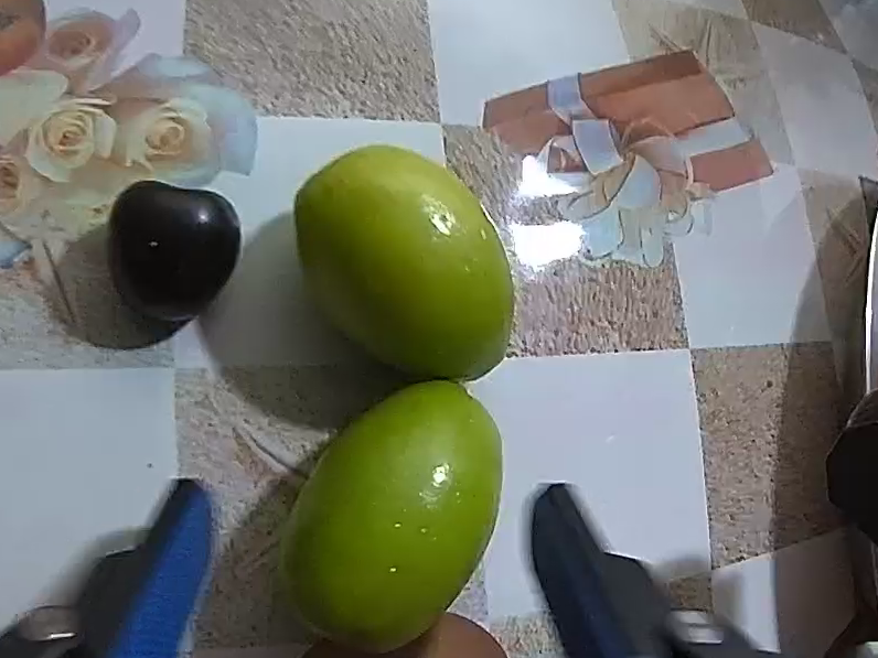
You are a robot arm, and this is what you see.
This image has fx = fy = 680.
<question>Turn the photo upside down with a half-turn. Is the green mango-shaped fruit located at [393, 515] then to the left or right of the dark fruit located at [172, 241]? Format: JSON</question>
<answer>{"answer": "left"}</answer>
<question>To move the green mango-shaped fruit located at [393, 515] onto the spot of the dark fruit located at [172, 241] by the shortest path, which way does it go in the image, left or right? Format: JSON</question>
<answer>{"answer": "left"}</answer>
